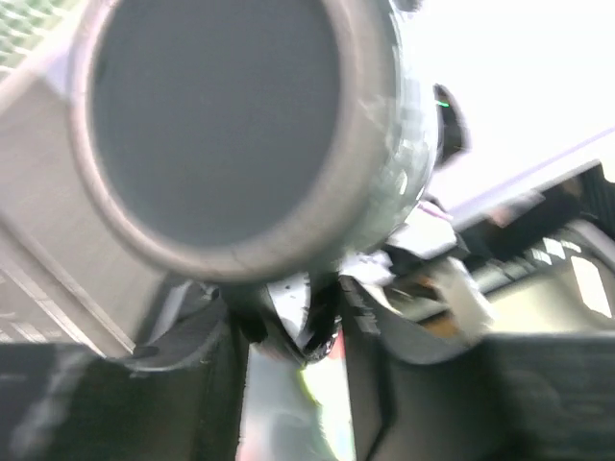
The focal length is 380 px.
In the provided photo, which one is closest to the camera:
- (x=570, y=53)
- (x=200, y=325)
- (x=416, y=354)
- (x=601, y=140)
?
(x=416, y=354)

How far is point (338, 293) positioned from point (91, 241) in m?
0.49

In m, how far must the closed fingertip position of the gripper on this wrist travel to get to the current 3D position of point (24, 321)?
0.38

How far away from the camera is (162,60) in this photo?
0.08 meters

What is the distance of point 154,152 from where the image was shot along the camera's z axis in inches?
3.20

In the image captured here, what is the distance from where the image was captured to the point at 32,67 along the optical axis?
0.42m

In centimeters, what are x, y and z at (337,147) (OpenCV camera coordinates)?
(0.6, -1.7, 7.7)

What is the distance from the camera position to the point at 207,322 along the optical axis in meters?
0.09

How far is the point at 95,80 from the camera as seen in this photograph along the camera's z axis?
3.04 inches

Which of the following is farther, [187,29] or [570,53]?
[570,53]

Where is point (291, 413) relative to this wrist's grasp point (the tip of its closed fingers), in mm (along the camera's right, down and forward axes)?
(-28, 322, 556)

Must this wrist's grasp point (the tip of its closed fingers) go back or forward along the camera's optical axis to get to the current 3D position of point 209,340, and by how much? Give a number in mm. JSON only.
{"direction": "back", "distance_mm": 69}

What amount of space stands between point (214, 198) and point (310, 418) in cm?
77.4

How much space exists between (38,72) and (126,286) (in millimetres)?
281

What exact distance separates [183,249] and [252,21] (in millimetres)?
49

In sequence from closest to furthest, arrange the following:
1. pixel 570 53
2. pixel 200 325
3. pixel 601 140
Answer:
pixel 200 325 → pixel 570 53 → pixel 601 140

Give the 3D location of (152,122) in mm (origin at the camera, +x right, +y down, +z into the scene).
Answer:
(-33, -24, 80)

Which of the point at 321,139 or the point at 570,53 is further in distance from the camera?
the point at 570,53

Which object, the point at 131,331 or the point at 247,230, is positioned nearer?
the point at 247,230

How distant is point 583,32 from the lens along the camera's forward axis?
0.62m

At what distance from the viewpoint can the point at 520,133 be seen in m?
0.71

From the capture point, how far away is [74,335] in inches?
16.29

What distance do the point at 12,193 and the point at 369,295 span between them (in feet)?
1.62

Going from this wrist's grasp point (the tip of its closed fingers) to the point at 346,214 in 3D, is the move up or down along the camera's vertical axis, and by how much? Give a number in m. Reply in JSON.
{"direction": "up", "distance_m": 0.022}

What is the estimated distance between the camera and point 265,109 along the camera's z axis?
0.257 ft

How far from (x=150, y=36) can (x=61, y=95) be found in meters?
0.65

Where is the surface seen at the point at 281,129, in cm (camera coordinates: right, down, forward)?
(-0.6, -2.2, 7.9)
